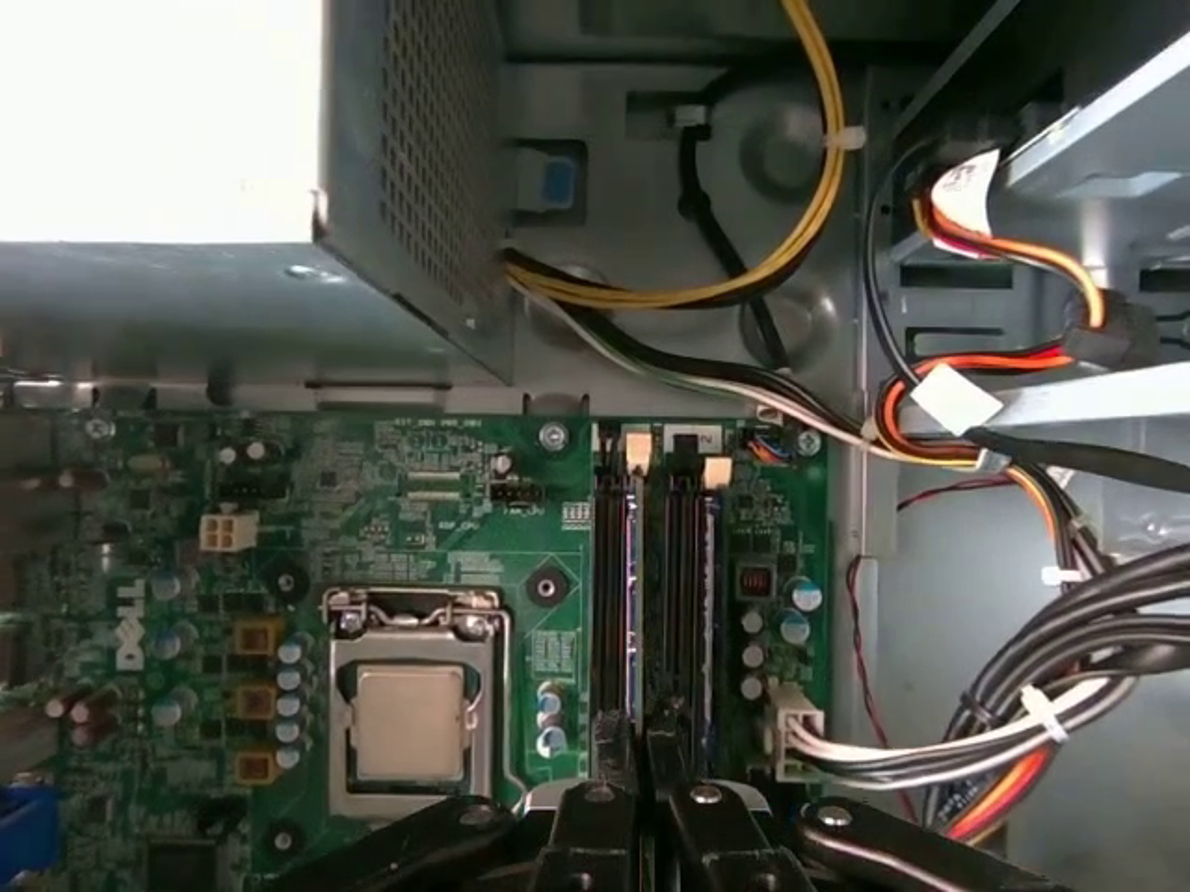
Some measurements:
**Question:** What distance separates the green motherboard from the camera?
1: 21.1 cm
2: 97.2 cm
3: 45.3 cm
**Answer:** 1

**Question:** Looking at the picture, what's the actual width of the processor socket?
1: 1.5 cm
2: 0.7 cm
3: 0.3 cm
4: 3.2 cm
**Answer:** 4

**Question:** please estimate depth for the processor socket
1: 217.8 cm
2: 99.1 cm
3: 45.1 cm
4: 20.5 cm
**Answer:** 4

